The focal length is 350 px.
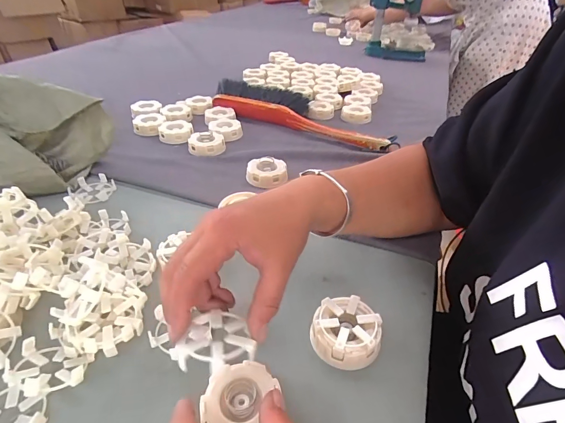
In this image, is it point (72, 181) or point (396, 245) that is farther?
point (72, 181)

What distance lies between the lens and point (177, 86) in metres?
1.28

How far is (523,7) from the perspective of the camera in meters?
1.04

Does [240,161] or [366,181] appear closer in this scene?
[366,181]

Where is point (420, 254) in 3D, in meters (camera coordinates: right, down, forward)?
(0.165, 0.052, 0.416)

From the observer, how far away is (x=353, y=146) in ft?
2.00

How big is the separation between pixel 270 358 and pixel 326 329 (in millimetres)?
55

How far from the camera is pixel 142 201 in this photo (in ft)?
1.61

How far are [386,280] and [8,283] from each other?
36.5cm

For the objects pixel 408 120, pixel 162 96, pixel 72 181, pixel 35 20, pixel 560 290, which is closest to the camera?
pixel 560 290

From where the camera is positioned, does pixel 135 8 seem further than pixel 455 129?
Yes

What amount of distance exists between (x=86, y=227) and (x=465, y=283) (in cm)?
44.2

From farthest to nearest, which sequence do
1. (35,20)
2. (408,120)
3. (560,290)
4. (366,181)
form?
(35,20) > (408,120) > (366,181) > (560,290)

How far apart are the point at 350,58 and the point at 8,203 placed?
1.07 m

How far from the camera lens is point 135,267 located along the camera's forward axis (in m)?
0.38

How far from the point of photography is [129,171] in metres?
0.53

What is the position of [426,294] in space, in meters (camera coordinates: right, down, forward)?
(0.152, 0.088, 0.366)

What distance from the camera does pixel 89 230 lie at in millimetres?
429

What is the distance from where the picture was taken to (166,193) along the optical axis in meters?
0.50

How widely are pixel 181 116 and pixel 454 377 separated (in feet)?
2.00

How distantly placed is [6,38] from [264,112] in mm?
1911

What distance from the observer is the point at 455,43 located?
1627mm

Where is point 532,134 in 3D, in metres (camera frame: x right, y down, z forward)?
(0.187, -0.058, 0.259)
